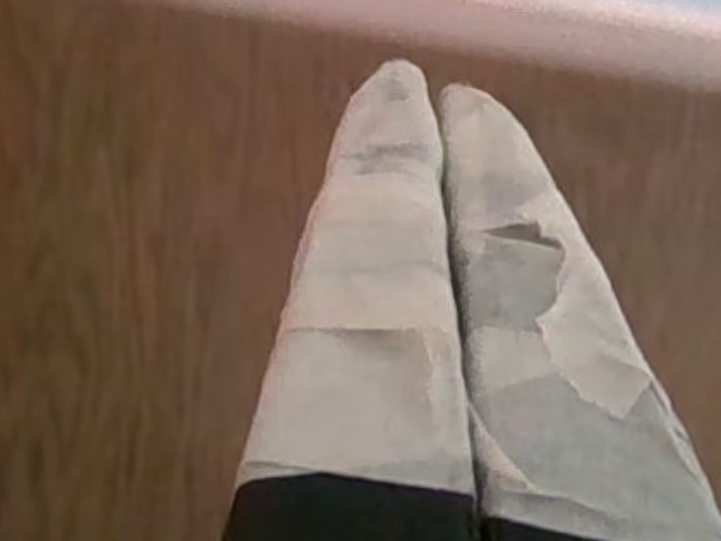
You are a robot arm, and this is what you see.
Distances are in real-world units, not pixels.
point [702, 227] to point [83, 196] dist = 376 mm
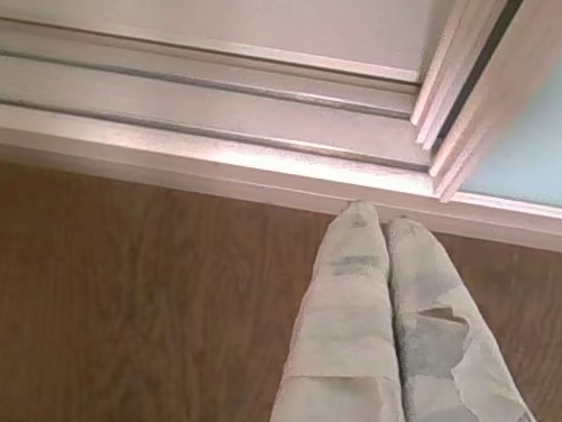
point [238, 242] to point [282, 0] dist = 213 mm
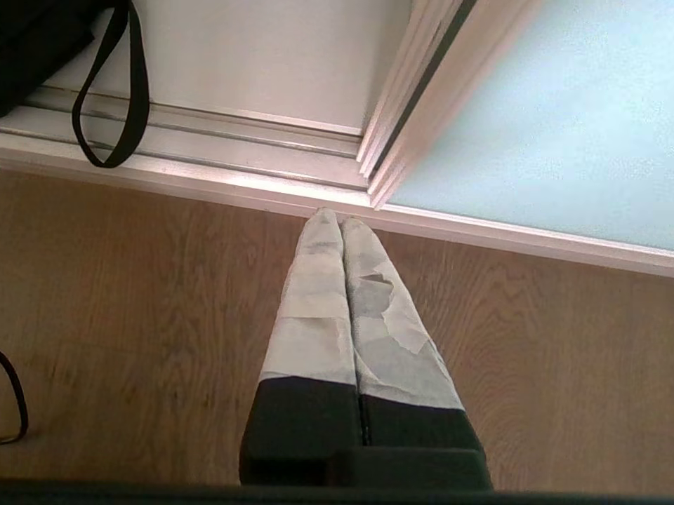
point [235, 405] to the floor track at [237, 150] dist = 348 mm
